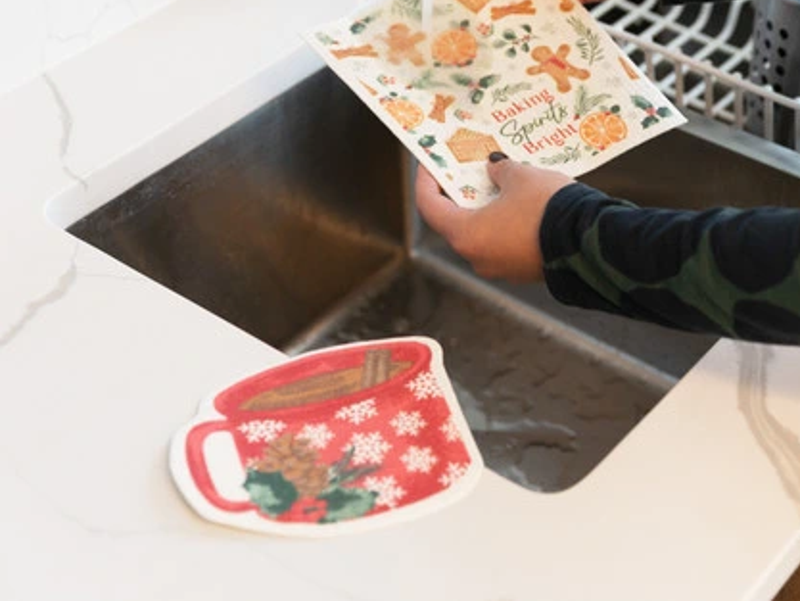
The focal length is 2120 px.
Please report the distance between the lens and the sink basin seen at column 380, row 271. -> about 5.4 ft
